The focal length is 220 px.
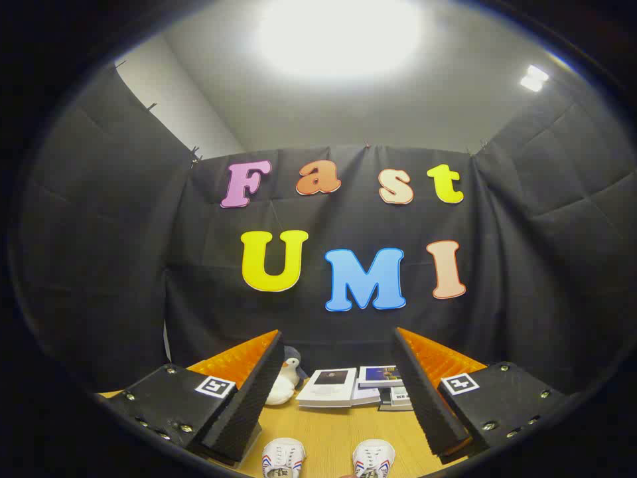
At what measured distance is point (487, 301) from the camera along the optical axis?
709mm

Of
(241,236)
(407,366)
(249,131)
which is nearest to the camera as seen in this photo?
(407,366)

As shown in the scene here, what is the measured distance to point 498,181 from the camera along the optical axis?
0.780 metres

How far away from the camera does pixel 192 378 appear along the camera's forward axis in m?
0.065

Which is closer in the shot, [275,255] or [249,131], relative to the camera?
[275,255]

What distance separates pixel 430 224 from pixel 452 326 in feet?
1.838

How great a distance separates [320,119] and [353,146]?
4.253 feet

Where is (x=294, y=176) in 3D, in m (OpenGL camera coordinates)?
(-0.136, 0.393, -1.142)

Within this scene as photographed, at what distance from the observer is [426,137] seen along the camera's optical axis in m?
2.035

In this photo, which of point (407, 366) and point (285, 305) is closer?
point (407, 366)

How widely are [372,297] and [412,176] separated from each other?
2.447 ft

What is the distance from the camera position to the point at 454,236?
886mm

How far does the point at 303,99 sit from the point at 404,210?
73.10 inches

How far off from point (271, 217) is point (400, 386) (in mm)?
990

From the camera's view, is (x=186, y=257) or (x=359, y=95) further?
(x=359, y=95)

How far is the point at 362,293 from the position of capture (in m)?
0.885

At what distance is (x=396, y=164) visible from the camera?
42.67 inches

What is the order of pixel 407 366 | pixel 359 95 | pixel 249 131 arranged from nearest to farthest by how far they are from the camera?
pixel 407 366, pixel 359 95, pixel 249 131

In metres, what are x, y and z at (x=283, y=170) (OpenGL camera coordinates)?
(-0.206, 0.446, -1.169)

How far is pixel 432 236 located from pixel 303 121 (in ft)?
6.814

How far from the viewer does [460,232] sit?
885 millimetres

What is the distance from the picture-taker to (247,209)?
3.615 ft

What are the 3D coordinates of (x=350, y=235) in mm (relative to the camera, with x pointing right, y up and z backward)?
(142, 20, -979)
